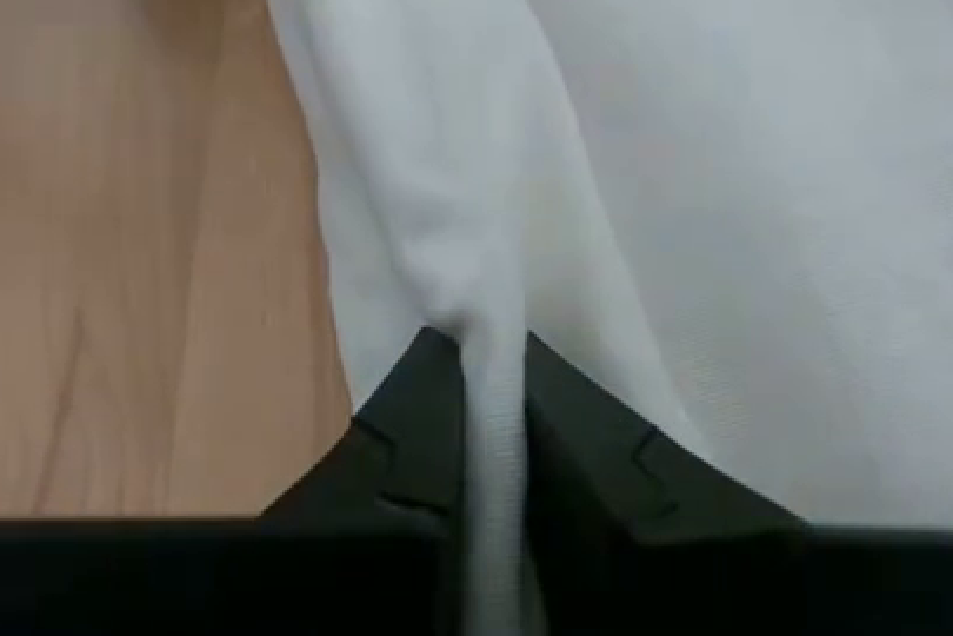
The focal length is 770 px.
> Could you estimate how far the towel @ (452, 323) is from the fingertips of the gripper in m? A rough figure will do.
Looks like 0.01 m.
